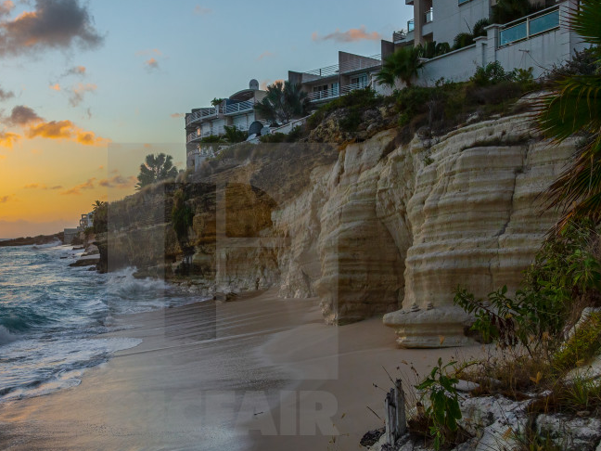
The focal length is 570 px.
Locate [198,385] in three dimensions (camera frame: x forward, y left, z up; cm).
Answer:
(825, 151, -236)

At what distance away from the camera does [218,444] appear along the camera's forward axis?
5864mm

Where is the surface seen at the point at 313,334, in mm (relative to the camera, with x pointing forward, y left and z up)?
(10923, -229, -2065)

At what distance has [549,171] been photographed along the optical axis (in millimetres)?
8728

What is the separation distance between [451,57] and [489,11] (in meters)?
8.74

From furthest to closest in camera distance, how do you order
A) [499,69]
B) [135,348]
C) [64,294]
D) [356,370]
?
1. [64,294]
2. [499,69]
3. [135,348]
4. [356,370]

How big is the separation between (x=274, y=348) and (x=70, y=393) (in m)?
3.75

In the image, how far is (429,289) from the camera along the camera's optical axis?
8972 mm

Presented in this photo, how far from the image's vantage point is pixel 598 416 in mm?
2861

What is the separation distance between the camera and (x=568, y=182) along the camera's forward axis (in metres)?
6.70

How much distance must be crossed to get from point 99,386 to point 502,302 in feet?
19.4

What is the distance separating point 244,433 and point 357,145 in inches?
371

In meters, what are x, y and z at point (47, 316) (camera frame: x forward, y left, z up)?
(16.84, 7.82, -2.83)

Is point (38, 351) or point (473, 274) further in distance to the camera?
point (38, 351)

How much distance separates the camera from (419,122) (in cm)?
1264

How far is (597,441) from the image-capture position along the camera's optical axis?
271cm

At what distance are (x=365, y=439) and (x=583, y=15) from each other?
534 cm

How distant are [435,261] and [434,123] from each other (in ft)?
13.5

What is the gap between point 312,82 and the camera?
151ft

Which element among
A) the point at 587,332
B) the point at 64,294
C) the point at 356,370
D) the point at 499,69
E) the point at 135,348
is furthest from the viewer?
the point at 64,294

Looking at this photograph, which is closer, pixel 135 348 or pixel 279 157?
pixel 135 348

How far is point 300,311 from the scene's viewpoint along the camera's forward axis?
46.9 ft

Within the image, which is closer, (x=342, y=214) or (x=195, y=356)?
(x=195, y=356)
